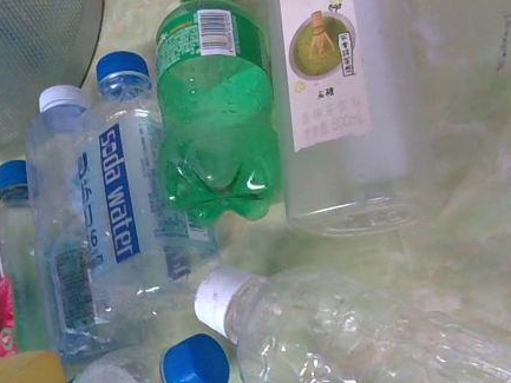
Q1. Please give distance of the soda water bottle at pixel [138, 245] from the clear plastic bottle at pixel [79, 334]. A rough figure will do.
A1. 3 inches

